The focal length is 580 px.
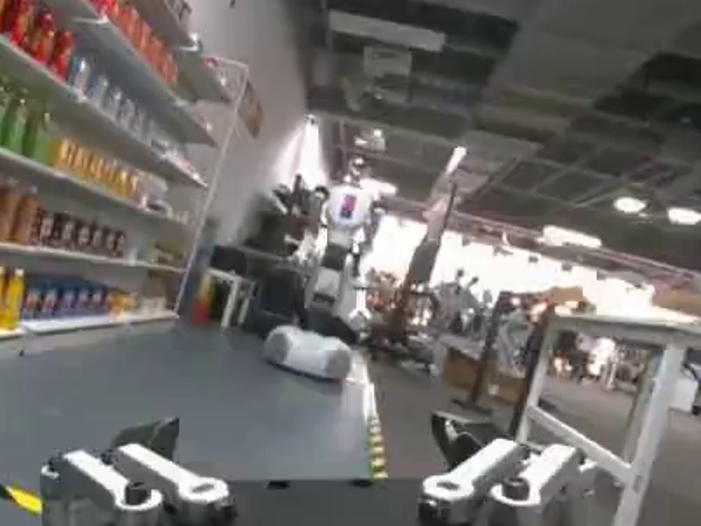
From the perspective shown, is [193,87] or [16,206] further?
[193,87]

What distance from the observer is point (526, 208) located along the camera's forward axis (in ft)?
24.508

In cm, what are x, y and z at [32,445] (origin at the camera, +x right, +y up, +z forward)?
(-85.4, -48.7, 143.2)

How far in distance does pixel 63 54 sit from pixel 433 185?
5.948m

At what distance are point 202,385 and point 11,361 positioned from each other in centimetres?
91.3

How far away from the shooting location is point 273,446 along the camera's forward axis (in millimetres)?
2094

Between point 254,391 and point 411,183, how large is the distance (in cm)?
503.5

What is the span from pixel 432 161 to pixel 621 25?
328.3cm

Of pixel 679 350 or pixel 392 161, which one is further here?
pixel 392 161

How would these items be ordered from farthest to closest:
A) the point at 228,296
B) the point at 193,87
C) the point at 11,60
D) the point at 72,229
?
the point at 228,296 → the point at 193,87 → the point at 72,229 → the point at 11,60

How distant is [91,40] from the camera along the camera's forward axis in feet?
7.599

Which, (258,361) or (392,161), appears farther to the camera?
(392,161)

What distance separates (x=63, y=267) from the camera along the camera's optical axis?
2.711 m

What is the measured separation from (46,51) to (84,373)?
1.293 metres

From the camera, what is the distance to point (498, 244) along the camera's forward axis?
285.20 inches

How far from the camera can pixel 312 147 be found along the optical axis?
7724 mm

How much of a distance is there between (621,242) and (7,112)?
710.9 centimetres

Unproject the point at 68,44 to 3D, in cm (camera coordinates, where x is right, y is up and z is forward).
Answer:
(-105.8, 82.1, 208.6)

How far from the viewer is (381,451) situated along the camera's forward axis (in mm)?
2524

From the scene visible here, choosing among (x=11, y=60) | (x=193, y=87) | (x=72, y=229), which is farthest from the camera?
(x=193, y=87)

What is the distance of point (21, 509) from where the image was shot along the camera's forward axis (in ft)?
3.585

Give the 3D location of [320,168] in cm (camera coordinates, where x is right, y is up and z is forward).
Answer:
(-41.3, 125.1, 774.2)

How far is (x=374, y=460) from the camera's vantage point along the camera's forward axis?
231.9 cm
